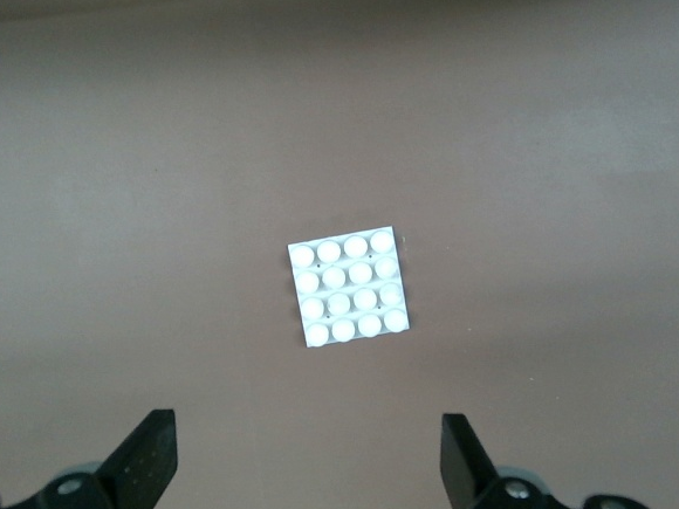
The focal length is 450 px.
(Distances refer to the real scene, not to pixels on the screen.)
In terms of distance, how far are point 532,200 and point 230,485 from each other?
51.7cm

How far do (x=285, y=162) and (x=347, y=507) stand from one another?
0.44 meters

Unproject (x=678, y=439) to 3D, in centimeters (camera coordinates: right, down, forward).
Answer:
(42.9, 23.4, 56.4)

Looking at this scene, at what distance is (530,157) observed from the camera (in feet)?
1.79

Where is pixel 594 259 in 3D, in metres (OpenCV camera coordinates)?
(0.313, 0.006, 0.552)

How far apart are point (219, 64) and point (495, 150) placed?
1.135 feet

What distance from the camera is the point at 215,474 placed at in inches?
22.36

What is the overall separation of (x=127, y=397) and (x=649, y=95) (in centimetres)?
73.9

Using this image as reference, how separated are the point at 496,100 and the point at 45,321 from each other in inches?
24.19

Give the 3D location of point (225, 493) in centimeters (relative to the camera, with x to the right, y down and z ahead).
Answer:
(-14.5, 30.3, 56.9)

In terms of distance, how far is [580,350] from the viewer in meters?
0.56

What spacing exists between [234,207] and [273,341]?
0.17 metres

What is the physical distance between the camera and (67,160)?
1.789 feet

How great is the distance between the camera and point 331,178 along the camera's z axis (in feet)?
1.79

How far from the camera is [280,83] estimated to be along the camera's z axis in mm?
540

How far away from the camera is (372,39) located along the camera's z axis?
0.54m

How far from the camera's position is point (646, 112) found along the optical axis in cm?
54.1

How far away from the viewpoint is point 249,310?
55.6 cm
